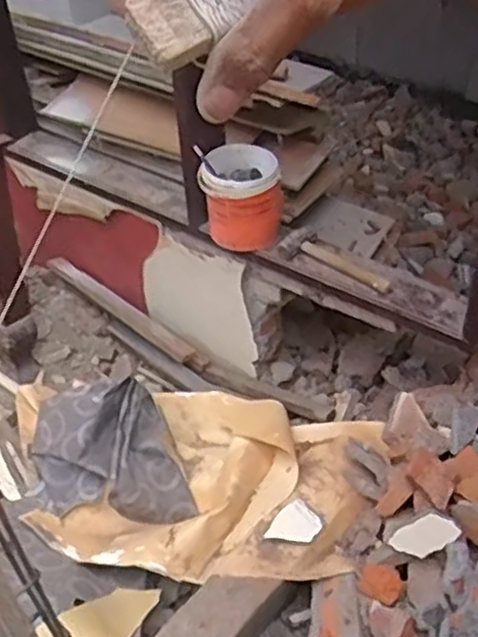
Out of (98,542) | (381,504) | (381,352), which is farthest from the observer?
(381,352)

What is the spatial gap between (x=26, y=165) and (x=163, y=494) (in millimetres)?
1063

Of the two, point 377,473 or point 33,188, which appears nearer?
point 377,473

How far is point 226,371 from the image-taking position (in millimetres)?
2107

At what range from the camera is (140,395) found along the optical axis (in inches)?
72.48

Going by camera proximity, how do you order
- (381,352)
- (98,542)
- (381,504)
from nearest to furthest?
(381,504)
(98,542)
(381,352)

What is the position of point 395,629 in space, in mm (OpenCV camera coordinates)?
(322, 637, 1424)

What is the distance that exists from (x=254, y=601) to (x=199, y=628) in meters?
0.128

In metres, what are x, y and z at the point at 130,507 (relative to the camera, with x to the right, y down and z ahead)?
(-0.268, 0.471, 1.761)

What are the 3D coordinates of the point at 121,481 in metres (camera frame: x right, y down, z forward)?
(-0.288, 0.401, 1.744)

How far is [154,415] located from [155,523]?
269 millimetres

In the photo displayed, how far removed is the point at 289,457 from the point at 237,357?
0.425 m

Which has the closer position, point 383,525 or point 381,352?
point 383,525

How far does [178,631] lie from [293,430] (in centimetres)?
58.7

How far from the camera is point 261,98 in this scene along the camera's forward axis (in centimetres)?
163.5

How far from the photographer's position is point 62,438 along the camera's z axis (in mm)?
1788

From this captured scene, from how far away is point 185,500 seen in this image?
179.9 centimetres

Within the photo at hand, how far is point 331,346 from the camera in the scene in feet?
7.230

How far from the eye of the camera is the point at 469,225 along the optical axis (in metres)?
2.629

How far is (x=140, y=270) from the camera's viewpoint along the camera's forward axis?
2.103m

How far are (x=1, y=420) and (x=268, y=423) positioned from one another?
76.4 cm

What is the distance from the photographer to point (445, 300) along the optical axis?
5.057ft
